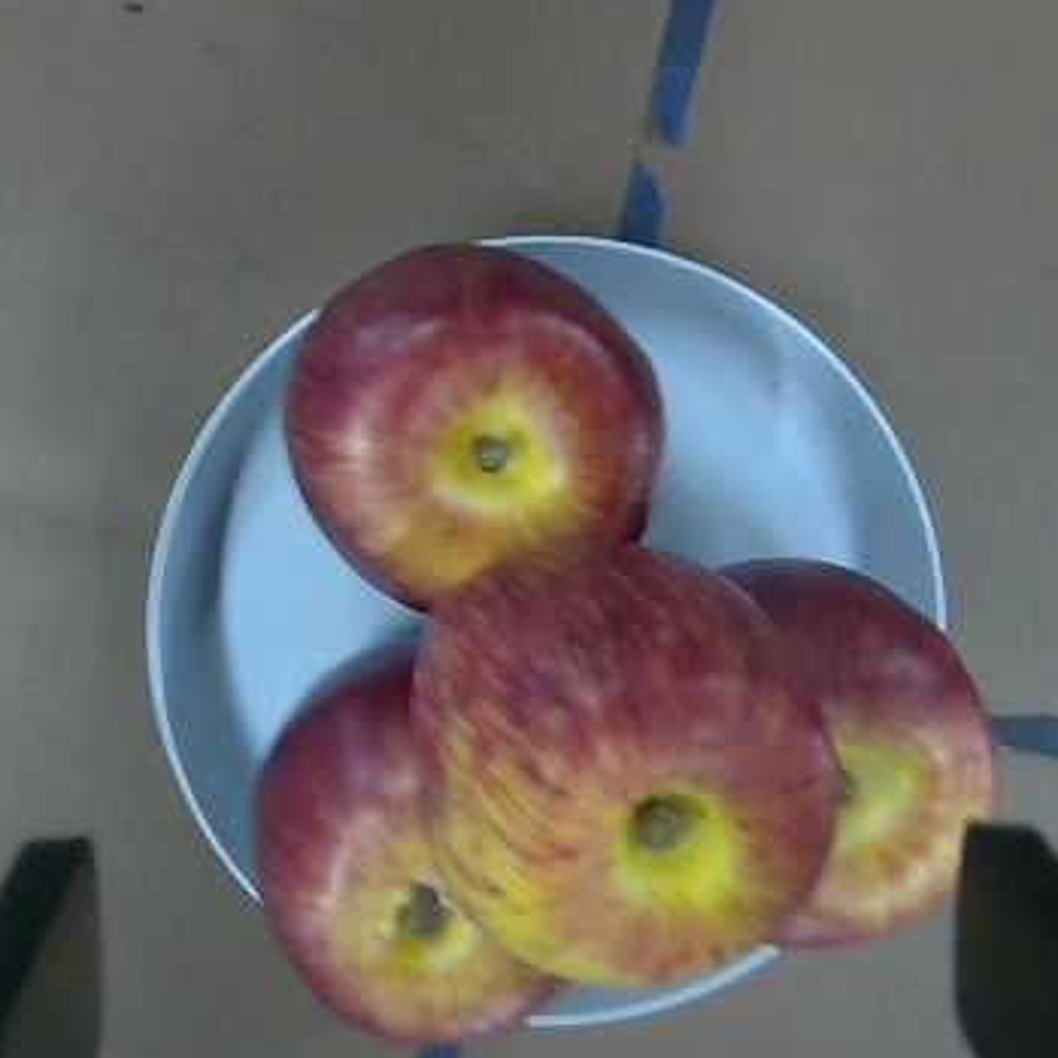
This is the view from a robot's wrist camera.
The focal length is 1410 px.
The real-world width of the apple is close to 7.3 cm.
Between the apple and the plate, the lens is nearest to the apple.
